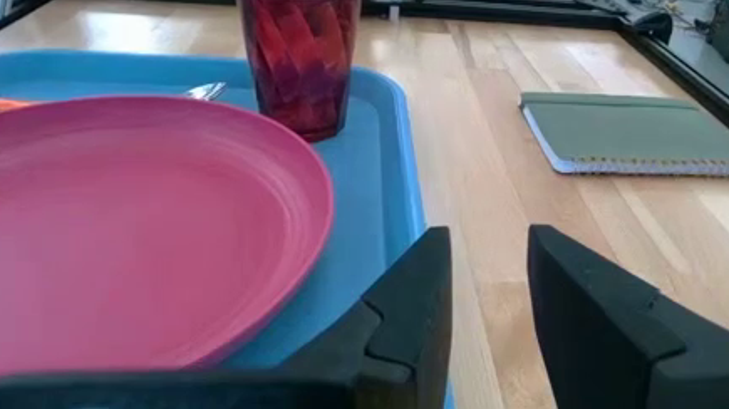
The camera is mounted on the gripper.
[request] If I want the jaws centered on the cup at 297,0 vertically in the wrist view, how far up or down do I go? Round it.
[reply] up 0.03 m
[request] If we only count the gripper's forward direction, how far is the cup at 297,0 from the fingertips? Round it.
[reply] 0.27 m
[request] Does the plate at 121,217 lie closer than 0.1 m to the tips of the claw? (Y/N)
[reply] N
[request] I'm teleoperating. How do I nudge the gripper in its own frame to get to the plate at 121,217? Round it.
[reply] left 0.20 m; down 0.08 m; forward 0.18 m
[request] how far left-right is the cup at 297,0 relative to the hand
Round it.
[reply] left 0.11 m
